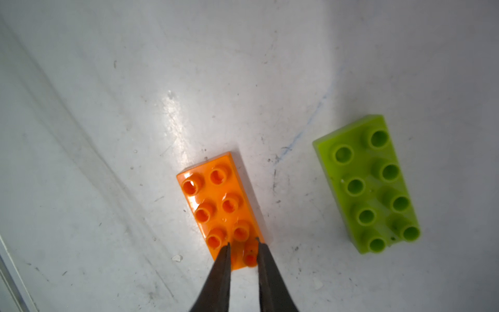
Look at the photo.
Q: What is the forward (approach-axis) distance from the jaw tips to the orange brick near 210,183 in centimeters?
A: 1.5cm.
Q: The lime-green brick near 356,152 — how far ahead of the fingertips along the approach axis in centimeters?
A: 1.4cm.
Q: State whether the orange brick near 210,183 appears left or right of the gripper.
Options: right | left
A: left
Q: how much left or right till im lined up with the lime-green brick near 356,152
Options: left by 5.3cm | right by 5.3cm
A: right by 5.3cm
